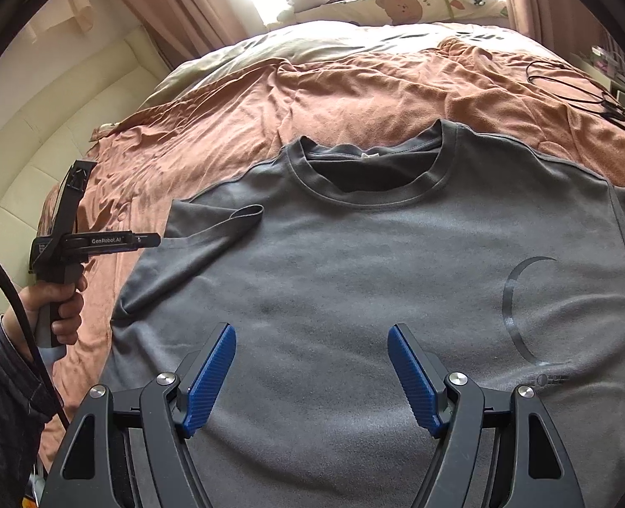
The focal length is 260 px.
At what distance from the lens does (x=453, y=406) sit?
63 mm

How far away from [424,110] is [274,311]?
0.335 meters

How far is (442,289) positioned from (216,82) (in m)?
0.862

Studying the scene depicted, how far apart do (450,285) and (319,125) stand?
31.6cm

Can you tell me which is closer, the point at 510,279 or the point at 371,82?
the point at 510,279

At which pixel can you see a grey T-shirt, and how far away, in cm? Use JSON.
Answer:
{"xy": [356, 271], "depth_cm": 23.9}

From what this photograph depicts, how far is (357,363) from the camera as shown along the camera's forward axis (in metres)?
0.186

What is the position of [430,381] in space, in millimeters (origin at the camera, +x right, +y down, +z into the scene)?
(38, 41, 73)

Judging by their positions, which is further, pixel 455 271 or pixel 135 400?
pixel 455 271

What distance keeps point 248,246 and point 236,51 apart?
1051 millimetres

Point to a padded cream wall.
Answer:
[41, 153]

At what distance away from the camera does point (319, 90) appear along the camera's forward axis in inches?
19.32

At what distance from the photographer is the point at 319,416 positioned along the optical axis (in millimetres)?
168

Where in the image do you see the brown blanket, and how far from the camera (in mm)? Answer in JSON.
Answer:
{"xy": [356, 86], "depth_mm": 437}

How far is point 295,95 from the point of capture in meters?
0.514

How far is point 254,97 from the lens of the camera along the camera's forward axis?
0.588 meters

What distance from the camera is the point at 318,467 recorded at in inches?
5.68

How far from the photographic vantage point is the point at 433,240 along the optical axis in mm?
231

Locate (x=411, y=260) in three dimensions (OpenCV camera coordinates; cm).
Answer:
(8.8, 0.5, 22.7)

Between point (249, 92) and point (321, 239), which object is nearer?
point (321, 239)
